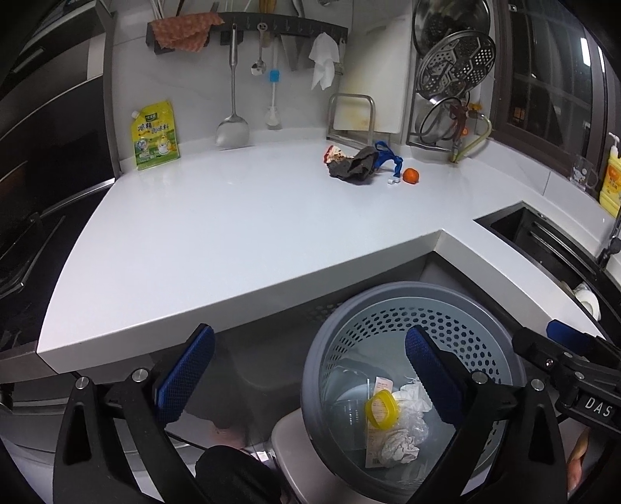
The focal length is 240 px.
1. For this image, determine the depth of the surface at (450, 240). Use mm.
~275 millimeters
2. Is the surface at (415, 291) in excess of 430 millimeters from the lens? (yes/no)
no
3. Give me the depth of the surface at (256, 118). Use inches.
~24.0 inches
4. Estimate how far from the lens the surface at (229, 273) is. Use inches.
~7.7 inches
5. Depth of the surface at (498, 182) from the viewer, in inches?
~22.9 inches
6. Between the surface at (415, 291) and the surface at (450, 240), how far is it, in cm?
~8.4 centimeters
